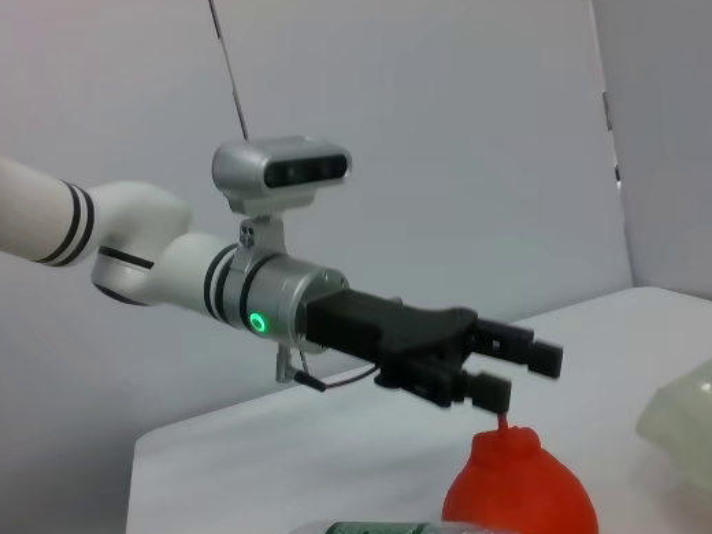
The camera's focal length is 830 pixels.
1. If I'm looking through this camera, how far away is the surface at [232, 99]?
Approximately 85.0 cm.
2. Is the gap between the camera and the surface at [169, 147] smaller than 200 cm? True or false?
true
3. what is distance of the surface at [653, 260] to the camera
I'd estimate 95.4 cm.
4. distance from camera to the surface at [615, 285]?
It's 99.7 cm away.
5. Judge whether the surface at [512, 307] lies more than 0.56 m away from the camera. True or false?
true
